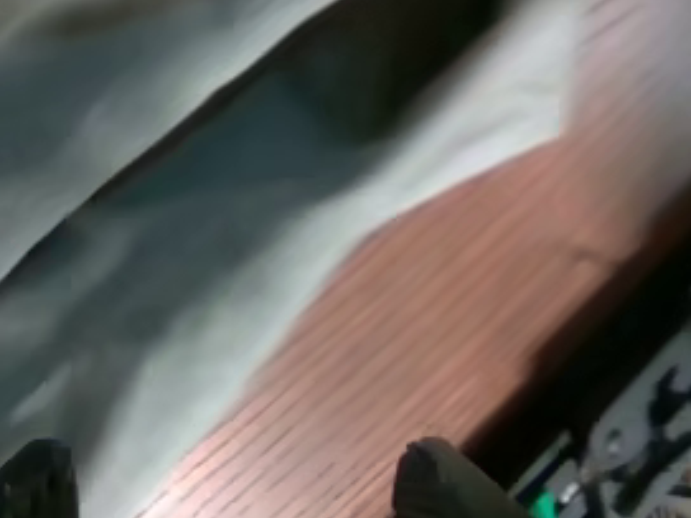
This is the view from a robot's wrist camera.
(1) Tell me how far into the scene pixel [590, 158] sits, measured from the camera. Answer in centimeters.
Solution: 32 centimeters or so.
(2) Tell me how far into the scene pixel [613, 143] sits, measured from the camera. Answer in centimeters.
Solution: 33 centimeters or so.
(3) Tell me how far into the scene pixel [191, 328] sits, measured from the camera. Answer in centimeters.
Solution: 22 centimeters or so.
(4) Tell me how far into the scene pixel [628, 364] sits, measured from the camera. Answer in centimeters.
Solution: 33 centimeters or so.
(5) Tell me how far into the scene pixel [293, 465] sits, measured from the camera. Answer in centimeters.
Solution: 26 centimeters or so.
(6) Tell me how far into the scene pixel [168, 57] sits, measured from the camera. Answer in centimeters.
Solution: 20 centimeters or so.
